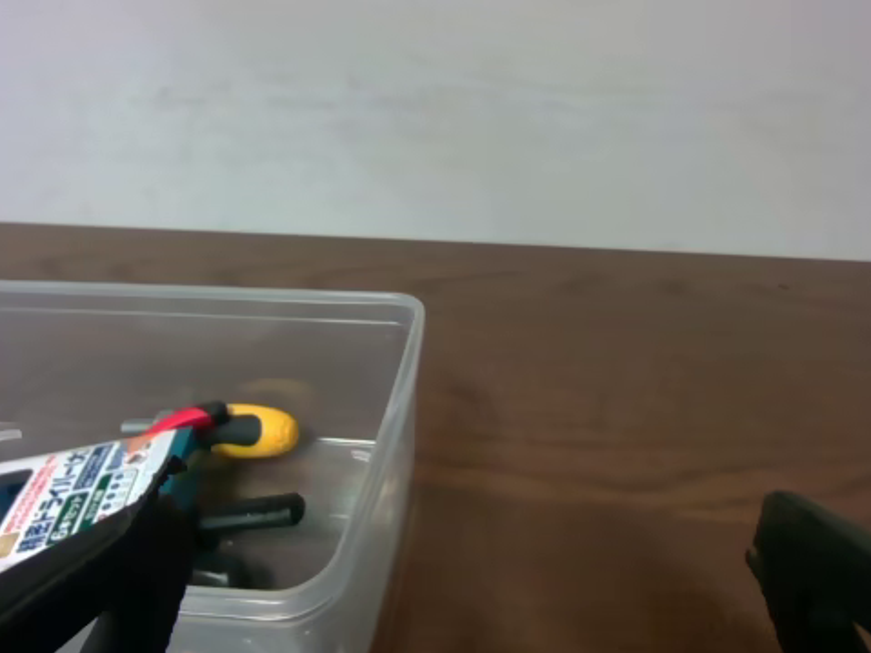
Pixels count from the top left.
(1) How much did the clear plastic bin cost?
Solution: I can't tell the bin's price from the photo.
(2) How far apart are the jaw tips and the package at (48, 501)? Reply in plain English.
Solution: Looks like 26 centimeters.
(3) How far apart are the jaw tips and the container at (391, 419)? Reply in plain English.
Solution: 15 centimeters, roughly.
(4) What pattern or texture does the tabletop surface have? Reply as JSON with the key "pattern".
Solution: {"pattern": "wood grain"}
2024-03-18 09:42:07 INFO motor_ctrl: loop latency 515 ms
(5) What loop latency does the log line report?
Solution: 515 ms
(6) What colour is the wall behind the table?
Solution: The wall is a pale greyish white.
